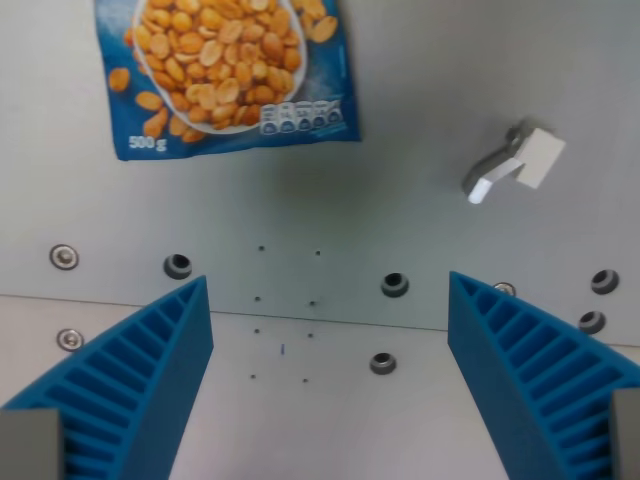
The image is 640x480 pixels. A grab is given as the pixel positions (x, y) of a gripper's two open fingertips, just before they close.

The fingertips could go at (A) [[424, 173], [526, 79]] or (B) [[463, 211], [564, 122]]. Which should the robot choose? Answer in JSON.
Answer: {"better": "B", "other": "misses"}

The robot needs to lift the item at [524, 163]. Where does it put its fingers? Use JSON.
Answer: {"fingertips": [[484, 138], [537, 194]]}

